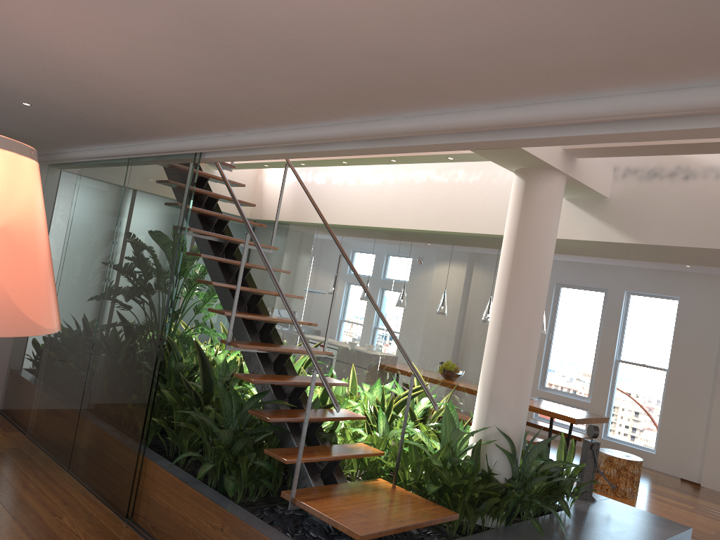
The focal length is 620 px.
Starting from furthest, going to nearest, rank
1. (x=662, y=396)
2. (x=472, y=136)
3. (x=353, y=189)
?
1. (x=662, y=396)
2. (x=353, y=189)
3. (x=472, y=136)

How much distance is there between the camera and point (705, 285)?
27.0 ft

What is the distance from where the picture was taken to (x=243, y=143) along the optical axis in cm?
333

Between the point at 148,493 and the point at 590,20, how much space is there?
3497 mm

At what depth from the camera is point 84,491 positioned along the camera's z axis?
13.6ft

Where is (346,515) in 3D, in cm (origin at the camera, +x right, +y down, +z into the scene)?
(-7, 119, 303)

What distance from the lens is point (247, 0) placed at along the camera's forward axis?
1.74 meters

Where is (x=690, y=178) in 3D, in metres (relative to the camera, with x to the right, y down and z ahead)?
(2.14, -0.59, 4.04)

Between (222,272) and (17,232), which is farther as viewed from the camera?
(222,272)

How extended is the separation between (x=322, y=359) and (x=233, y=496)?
9.48ft

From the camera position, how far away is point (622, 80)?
1830 millimetres

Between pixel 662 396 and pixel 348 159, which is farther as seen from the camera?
pixel 662 396

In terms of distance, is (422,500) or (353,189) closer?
(422,500)

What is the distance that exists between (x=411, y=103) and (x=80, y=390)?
3.39 m

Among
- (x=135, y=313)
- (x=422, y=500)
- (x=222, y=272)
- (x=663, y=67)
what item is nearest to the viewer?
(x=663, y=67)

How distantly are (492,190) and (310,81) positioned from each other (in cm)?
303

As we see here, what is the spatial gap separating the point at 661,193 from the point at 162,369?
402 centimetres

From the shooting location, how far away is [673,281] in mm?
8502

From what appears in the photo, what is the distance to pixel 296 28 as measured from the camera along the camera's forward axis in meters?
1.87

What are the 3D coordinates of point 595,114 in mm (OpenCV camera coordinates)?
(744, -491, 1967)

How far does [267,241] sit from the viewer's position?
7330 millimetres

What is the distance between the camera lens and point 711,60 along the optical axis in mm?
1612

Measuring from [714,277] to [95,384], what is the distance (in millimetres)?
7558
